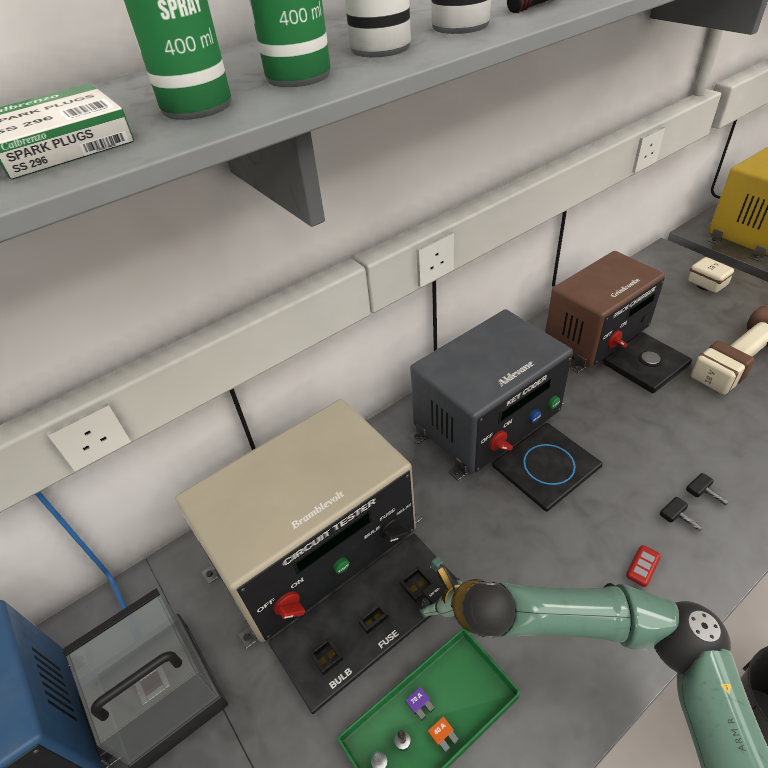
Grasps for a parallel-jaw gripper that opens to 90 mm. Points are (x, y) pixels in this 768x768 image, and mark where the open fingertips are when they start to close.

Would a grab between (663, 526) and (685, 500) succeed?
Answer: Yes

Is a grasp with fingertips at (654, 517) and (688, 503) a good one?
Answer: Yes

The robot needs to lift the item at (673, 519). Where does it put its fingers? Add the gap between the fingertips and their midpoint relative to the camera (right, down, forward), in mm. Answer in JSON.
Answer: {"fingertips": [[668, 495], [677, 529]], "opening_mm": 68, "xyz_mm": [512, 227, 1017]}

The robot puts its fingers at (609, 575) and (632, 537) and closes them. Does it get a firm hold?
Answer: No

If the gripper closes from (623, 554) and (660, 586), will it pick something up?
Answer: Yes

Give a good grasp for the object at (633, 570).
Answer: [[625, 558], [659, 577]]

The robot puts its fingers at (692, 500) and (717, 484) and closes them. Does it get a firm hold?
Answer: Yes

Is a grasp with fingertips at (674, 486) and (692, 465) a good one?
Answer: No

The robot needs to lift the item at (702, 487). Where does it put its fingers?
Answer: [[689, 502], [716, 478]]

